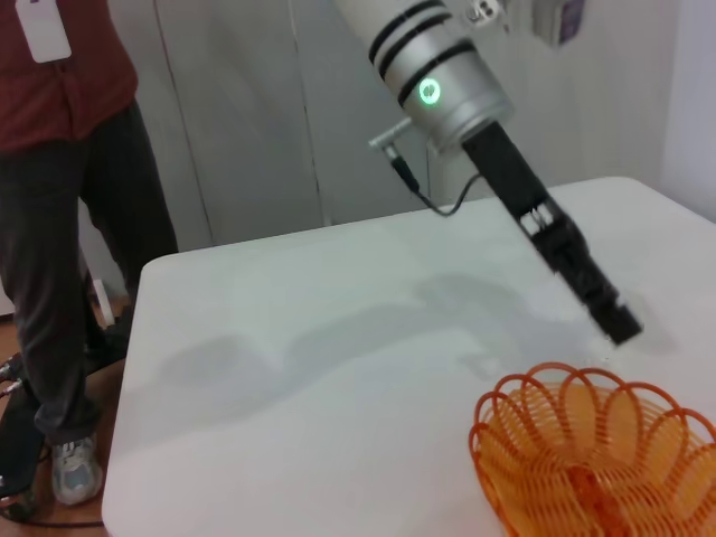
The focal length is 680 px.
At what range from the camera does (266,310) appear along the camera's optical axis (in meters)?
0.644

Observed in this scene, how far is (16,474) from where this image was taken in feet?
5.218

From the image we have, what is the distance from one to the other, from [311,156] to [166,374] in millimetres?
1714

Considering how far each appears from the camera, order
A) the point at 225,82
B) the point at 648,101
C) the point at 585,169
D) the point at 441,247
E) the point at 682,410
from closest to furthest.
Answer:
the point at 682,410 < the point at 441,247 < the point at 648,101 < the point at 585,169 < the point at 225,82

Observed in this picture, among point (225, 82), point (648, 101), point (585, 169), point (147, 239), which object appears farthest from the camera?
point (225, 82)

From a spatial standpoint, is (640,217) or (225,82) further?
(225,82)

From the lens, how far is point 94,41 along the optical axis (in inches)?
48.12

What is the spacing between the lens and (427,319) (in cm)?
61.0

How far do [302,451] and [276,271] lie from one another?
0.907ft

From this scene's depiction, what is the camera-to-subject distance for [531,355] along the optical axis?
1.808ft

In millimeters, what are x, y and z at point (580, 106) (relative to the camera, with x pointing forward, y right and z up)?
(1030, 324, 248)

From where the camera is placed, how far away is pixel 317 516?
16.52 inches

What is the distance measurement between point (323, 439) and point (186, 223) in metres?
1.927

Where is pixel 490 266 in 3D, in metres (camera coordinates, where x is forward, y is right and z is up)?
(0.689, 0.127, 0.004)

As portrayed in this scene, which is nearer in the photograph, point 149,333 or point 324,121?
point 149,333

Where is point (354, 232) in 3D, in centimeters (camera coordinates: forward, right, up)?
(78.3, -1.3, 4.5)

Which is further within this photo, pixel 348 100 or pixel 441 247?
pixel 348 100

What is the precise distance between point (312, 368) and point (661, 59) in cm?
56.6

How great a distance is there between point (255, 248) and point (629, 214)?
1.396ft

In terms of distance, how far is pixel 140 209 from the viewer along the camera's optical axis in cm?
150.5

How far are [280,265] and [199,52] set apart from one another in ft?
5.005

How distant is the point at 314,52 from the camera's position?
6.775ft

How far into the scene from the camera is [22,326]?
142.1cm
